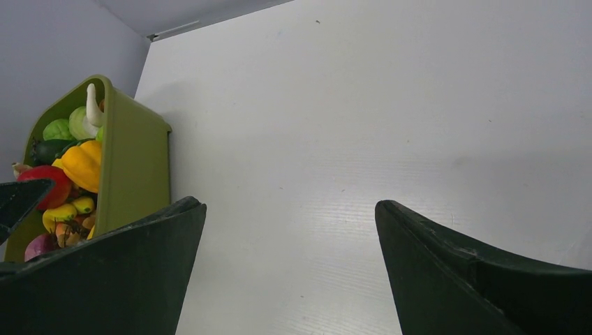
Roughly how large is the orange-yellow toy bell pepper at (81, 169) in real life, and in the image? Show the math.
Real size ≈ 7.4 cm
Edge pixels: (81, 144), (81, 187)
Size in pixels = 187 - 144 = 43 px
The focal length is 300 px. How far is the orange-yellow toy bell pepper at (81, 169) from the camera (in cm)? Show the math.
Depth = focal length × real size / size in pixels = 300 × 7.4 / 43 = 51.6 cm
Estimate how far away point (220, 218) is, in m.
0.548
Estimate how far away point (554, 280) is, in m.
0.048
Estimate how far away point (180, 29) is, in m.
0.804
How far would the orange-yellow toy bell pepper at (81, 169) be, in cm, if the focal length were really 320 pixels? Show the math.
Depth = focal length × real size / size in pixels = 320 × 7.4 / 43 = 55.1 cm
